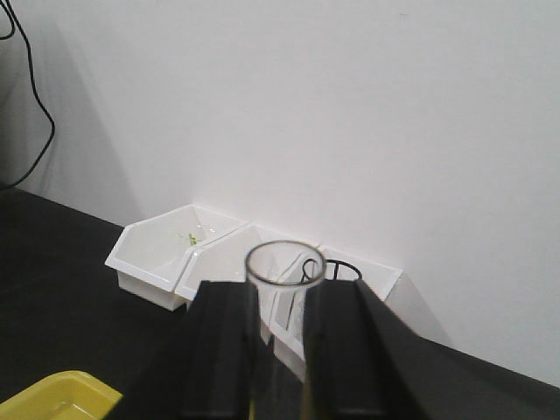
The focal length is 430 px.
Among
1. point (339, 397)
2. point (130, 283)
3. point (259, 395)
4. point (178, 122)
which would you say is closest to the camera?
point (339, 397)

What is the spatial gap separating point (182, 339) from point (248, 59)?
0.800 m

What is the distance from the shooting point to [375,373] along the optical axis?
85 mm

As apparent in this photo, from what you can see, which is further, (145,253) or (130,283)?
(145,253)

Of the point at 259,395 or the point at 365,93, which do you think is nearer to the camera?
the point at 259,395

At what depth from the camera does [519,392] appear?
0.674 m

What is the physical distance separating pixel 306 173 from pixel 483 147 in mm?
305

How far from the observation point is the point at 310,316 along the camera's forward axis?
99 millimetres

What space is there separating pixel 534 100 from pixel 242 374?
2.282ft

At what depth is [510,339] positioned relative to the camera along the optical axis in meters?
0.715

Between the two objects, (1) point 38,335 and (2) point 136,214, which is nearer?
(1) point 38,335

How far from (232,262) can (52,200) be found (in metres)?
0.657

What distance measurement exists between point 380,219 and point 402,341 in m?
0.707

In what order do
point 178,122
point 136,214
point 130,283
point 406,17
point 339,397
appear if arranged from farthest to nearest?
1. point 136,214
2. point 178,122
3. point 130,283
4. point 406,17
5. point 339,397

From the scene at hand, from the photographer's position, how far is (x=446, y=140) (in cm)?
70.3

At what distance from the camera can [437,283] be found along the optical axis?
75.2 centimetres

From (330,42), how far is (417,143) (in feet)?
0.759

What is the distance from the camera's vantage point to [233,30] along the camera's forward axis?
2.742 ft

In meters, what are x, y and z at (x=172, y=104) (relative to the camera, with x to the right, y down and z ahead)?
(-0.233, -0.201, 0.939)

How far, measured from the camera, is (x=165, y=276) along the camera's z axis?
2.806 feet

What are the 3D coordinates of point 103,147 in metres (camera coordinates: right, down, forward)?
(-0.433, -0.122, 1.064)

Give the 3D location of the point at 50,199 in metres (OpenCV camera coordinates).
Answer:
(-0.639, 0.008, 1.209)

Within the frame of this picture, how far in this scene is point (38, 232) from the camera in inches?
39.56
